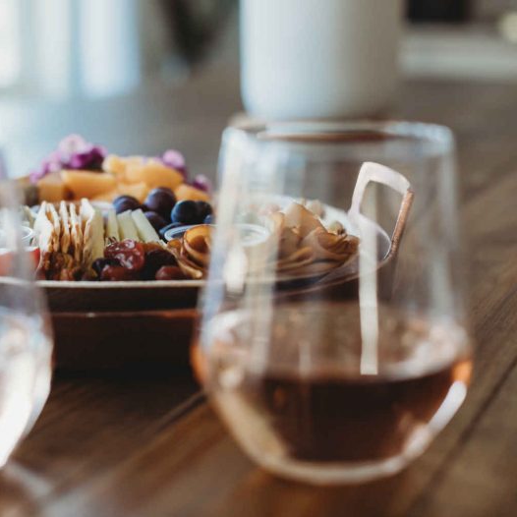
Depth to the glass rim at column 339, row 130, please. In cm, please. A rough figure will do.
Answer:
47 centimeters
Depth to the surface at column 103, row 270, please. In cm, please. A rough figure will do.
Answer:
57 centimeters
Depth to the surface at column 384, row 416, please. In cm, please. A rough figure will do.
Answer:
43 centimeters
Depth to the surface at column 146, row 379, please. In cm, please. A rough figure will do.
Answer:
54 centimeters
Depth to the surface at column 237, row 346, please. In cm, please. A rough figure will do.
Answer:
43 centimeters
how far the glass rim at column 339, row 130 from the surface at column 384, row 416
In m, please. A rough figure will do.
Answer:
0.10 meters
